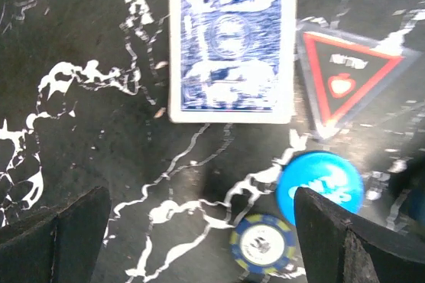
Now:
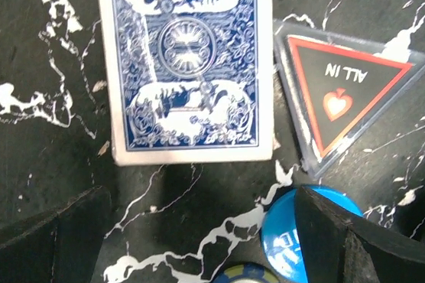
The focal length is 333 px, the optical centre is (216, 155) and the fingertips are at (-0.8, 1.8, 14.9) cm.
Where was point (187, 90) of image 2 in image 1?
[228, 67]
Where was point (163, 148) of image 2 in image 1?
[208, 110]
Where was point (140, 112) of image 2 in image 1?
[192, 82]
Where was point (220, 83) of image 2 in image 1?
[253, 63]
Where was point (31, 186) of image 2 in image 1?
[102, 139]
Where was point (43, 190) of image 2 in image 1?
[111, 143]
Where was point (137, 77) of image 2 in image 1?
[192, 56]
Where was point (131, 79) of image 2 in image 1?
[187, 58]
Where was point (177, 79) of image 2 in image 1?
[222, 59]
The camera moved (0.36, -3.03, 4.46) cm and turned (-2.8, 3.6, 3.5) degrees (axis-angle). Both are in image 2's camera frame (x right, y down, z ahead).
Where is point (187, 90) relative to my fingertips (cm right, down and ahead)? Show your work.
Match in image 1: (228, 67)
Lens distortion: small
With the camera's turn undone = (228, 67) rotated by (2.8, -3.6, -3.5) degrees = (201, 49)
Parallax in y = 49 - 90 = -41 px
Pixels from centre = 49 - 155 = -106 px
Depth = (focal length × move down - pixels from centre × move ahead) / parallax = (333 × (-3.03) - (-106) × 4.46) / (-41) = (-1008.99 - (-472.76)) / (-41) = -536.23 / (-41) = 13.1 cm
Right of the camera = (x - centre x) × depth / focal length = (187 - 216) × 13.1 / 333 = -1.1 cm
Down from the camera = (y - centre y) × depth / focal length = (90 - 155) × 13.1 / 333 = -2.6 cm
Offset = (right, down, depth) - fingertips = (-1.1, -2.6, 13.1) - (-0.8, 1.8, 14.9) = (-0.3, -4.4, -1.8) cm
Between the fingers? no
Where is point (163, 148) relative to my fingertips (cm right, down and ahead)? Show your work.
Match in image 1: (208, 110)
Lens distortion: small
With the camera's turn undone = (208, 110) rotated by (2.8, -3.6, -3.5) degrees = (184, 94)
Parallax in y = 94 - 148 = -54 px
Pixels from centre = 94 - 155 = -61 px
Depth = (focal length × move down - pixels from centre × move ahead) / parallax = (333 × (-3.03) - (-61) × 4.46) / (-54) = (-1008.99 - (-272.06)) / (-54) = -736.93 / (-54) = 13.6 cm
Right of the camera = (x - centre x) × depth / focal length = (163 - 216) × 13.6 / 333 = -2.2 cm
Down from the camera = (y - centre y) × depth / focal length = (148 - 155) × 13.6 / 333 = -0.3 cm
Offset = (right, down, depth) - fingertips = (-2.2, -0.3, 13.6) - (-0.8, 1.8, 14.9) = (-1.4, -2.1, -1.3) cm
Between the fingers? no
